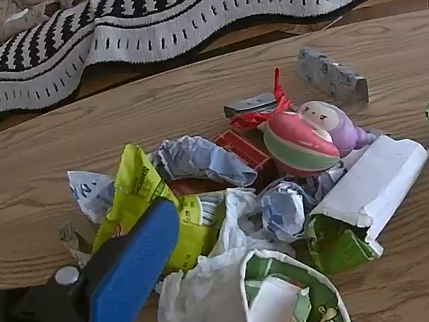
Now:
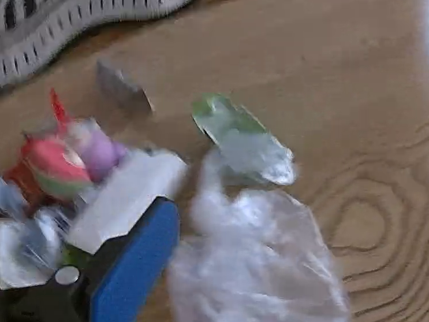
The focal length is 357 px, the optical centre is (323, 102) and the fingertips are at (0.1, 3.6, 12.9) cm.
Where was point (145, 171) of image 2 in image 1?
[395, 155]
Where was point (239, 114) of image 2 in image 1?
out of view
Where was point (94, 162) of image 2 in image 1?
[340, 141]
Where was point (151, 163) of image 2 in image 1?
[399, 148]
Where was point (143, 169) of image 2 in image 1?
[393, 152]
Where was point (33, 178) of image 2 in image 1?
[256, 150]
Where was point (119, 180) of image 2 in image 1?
[369, 160]
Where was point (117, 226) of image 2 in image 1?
[381, 202]
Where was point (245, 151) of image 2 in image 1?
out of view
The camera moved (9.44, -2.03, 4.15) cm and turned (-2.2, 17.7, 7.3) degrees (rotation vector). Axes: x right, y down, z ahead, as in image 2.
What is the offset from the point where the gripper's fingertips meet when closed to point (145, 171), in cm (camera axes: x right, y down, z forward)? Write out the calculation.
Same point in image 1: (395, 155)
Lens distortion: too large to triangulate
Estimated depth ≈ 21.1 cm
Right of the camera ≈ -11.8 cm
Down from the camera ≈ 4.6 cm
Offset = (right, down, depth) - fingertips = (-11.8, 4.6, 21.1) - (0.1, 3.6, 12.9) = (-11.9, 1.0, 8.2) cm
Between the fingers? no
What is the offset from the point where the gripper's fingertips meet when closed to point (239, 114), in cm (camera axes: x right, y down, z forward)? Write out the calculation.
Same point in image 1: out of view, so can't triangulate
Estimated depth ≈ 25.8 cm
Right of the camera = (x - centre x) * depth / focal length = (239 - 323) * 25.8 / 357 = -6.1 cm
Down from the camera = (y - centre y) * depth / focal length = (114 - 102) * 25.8 / 357 = 0.9 cm
Offset = (right, down, depth) - fingertips = (-6.1, 0.9, 25.8) - (0.1, 3.6, 12.9) = (-6.2, -2.7, 12.9) cm
Between the fingers? no
